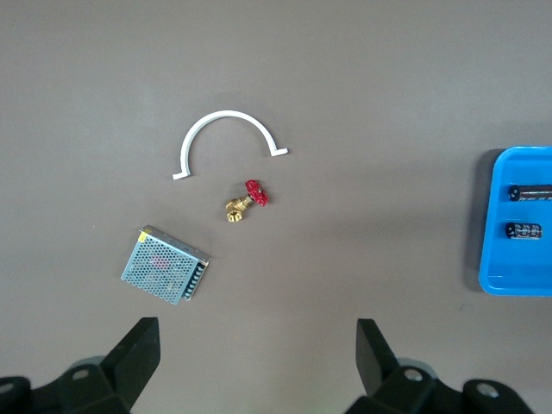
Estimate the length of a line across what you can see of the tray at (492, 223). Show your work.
True size ≈ 26.4 cm
Edge pixels: (515, 147), (515, 295)
Apparent size = 295 - 147 = 148 px
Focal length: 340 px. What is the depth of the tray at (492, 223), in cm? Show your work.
Distance = focal length * true size / apparent size = 340 * 26.4 / 148 = 60.6 cm
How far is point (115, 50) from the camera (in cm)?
55.3
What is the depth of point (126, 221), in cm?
60.7
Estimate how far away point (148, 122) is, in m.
0.575
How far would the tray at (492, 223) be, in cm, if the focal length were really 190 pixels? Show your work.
Distance = focal length * true size / apparent size = 190 * 26.4 / 148 = 33.9 cm
